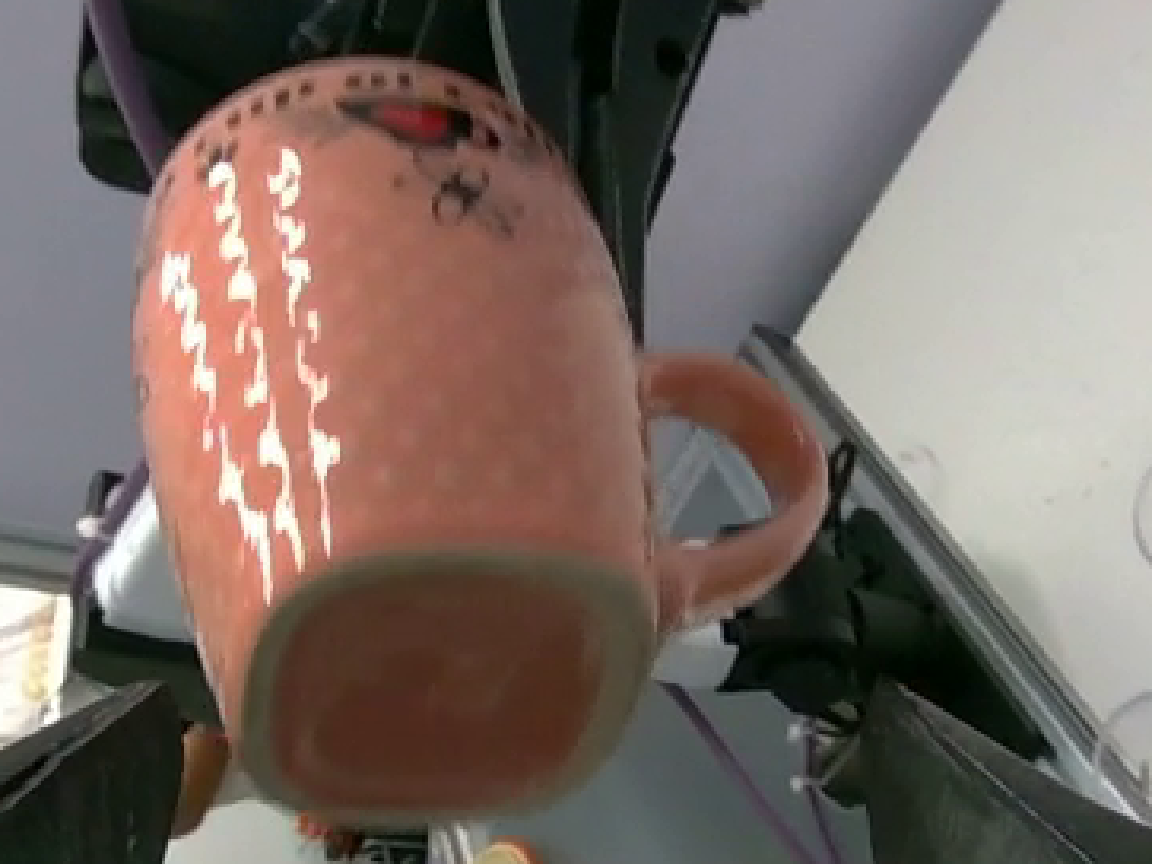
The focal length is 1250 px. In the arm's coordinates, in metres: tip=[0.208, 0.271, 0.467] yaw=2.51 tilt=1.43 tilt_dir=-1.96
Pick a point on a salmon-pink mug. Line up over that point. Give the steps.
Salmon-pink mug: at (398, 395)
Going straight down, the gripper lands at: (515, 704)
Gap right in the image ≈ 0.024 m (as if seen from straight overhead; perspective puts the point's pixel left of the landing spot)
Gap up in the image ≈ 0.021 m
Image right, in the arm's axes = (cos(yaw), sin(yaw)) = (cos(2.51), sin(2.51)) = (-0.807, 0.590)
Image up, in the arm's axes = (-sin(yaw), cos(yaw)) = (-0.590, -0.807)
Move = gap right × image right + gap up × image up = 0.024 × (-0.807, 0.590) + 0.021 × (-0.590, -0.807) = (-0.032, -0.003) m
Goal = tip + move = (0.208, 0.271) + (-0.032, -0.003) = (0.176, 0.268) m
Distance to move = √((-0.032)² + (-0.003)²) = 0.032 m
Lined up before moving (within 0.02 m)? 0.032 ≥ 0.02, so no
